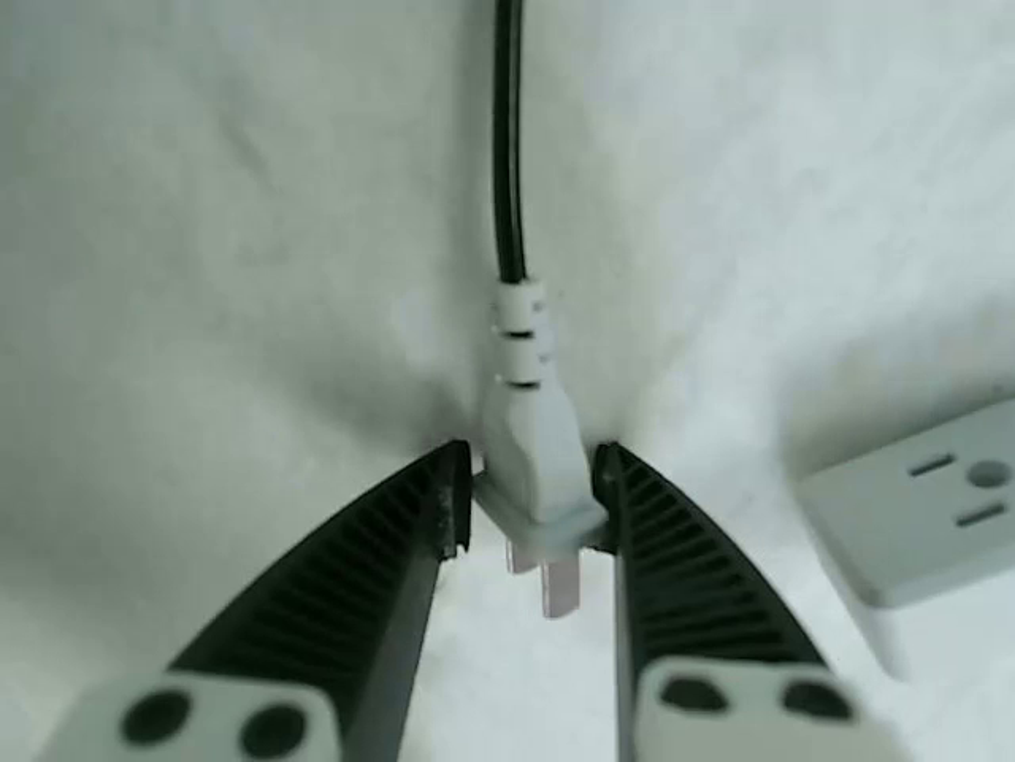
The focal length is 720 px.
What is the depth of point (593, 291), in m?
0.108
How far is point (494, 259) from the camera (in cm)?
10.6
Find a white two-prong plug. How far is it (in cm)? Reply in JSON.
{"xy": [536, 462], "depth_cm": 11.0}
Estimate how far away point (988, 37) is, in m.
0.090
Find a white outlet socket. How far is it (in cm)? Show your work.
Position in the image: (928, 516)
Edges: (902, 441), (982, 662)
Size in the image = sqrt((982 - 902)**2 + (662 - 441)**2) = 235 px
Real size ~ 3.3 cm
Depth = focal length * real size / size in the image = 720 * 3.3 / 235 = 10.1 cm
